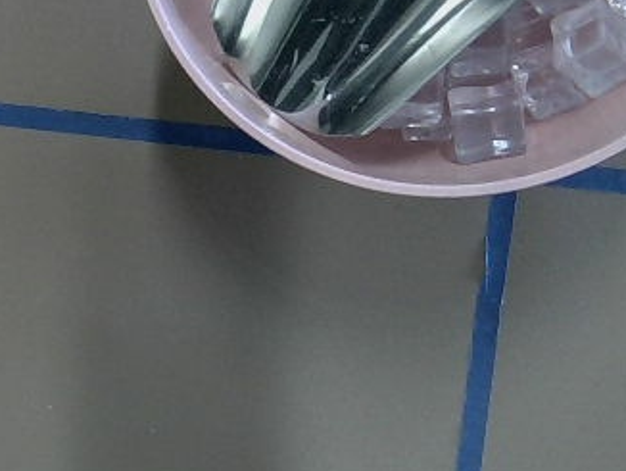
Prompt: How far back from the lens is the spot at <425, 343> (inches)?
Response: 14.9 in.

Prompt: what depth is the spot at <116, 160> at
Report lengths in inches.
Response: 14.9 in.

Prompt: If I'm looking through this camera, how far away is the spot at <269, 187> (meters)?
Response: 0.378 m.

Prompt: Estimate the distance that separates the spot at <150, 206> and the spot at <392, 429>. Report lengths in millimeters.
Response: 139 mm.

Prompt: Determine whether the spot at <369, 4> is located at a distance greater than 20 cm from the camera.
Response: Yes.

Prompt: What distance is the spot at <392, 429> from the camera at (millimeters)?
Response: 378 mm.

